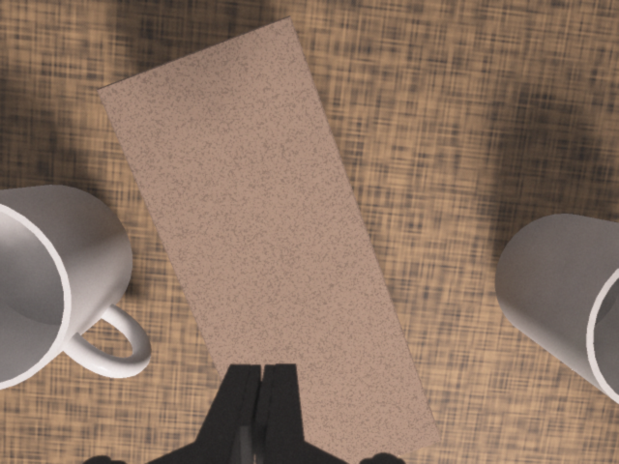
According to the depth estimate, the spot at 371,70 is 28.9 centimetres from the camera.
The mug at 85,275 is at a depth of 23.1 centimetres.
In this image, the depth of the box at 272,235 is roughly 22.5 centimetres.
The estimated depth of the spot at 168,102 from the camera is 21.5 centimetres.
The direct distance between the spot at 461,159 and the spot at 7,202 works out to 24.3 centimetres.
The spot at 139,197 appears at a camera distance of 29.4 centimetres.
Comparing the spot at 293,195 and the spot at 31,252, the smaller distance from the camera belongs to the spot at 293,195.
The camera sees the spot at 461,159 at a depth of 29.9 centimetres.
